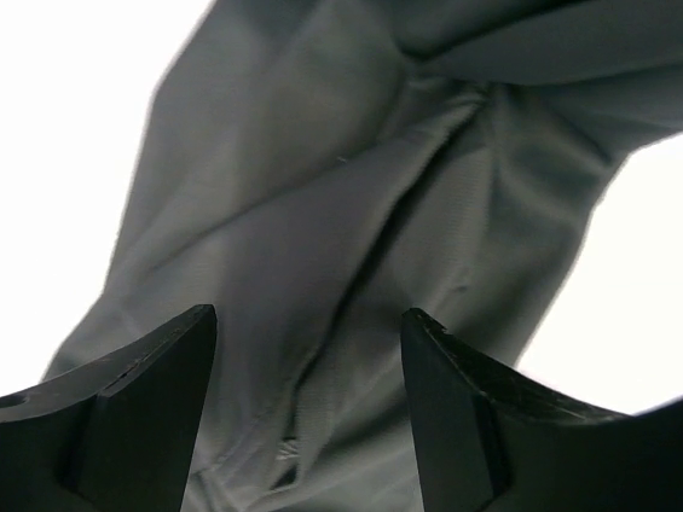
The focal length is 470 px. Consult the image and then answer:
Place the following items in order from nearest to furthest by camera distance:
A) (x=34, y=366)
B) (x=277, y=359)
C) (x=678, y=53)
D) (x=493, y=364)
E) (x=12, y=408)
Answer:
(x=12, y=408)
(x=493, y=364)
(x=678, y=53)
(x=277, y=359)
(x=34, y=366)

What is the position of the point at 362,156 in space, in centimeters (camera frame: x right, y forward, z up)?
(0.6, 15.0, 3.2)

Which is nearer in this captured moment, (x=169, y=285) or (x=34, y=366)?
(x=169, y=285)

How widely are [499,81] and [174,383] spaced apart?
4.92 inches

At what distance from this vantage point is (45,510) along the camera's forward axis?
0.062 m

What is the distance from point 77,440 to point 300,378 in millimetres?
93

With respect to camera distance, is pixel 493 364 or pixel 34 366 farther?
pixel 34 366

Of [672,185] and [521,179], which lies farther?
[672,185]

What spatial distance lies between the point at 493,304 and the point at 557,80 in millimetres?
76

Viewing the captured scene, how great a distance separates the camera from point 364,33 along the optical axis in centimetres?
15.2

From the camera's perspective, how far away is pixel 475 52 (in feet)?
0.452

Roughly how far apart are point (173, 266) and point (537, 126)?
0.422ft

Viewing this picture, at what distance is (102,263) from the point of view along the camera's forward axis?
0.179 metres

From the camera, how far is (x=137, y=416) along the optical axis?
0.088m

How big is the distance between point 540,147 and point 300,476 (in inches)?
5.51

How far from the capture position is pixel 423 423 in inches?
4.52

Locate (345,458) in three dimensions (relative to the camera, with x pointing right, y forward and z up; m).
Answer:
(0.001, 0.171, -0.074)

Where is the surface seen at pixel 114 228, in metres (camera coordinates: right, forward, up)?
(-0.087, 0.177, 0.010)

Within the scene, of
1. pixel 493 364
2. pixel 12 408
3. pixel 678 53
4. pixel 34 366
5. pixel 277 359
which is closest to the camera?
pixel 12 408

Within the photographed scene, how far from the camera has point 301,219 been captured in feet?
0.499

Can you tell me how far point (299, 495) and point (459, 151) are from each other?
135 millimetres

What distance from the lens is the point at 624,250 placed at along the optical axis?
7.83 inches

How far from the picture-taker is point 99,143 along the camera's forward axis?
0.172 metres
